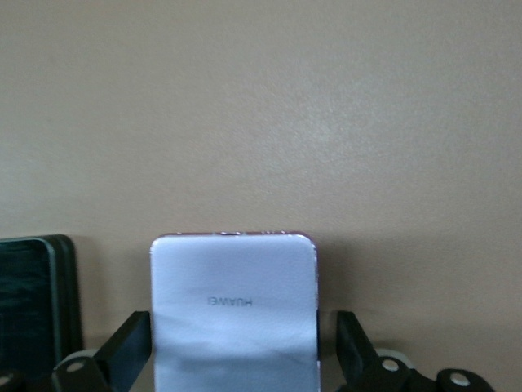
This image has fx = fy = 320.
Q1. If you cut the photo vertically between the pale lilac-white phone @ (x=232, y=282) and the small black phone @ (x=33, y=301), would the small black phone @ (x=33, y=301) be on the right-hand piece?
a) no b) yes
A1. a) no

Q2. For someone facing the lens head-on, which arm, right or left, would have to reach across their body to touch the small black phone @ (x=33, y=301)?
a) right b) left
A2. b) left

